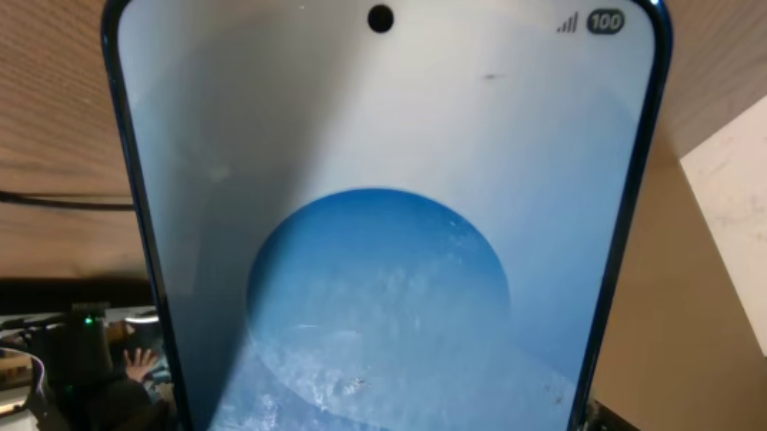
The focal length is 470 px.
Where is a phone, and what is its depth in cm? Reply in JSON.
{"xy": [386, 147], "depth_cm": 6.5}
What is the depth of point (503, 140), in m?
0.064
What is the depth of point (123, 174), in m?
0.265
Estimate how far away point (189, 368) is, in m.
0.082
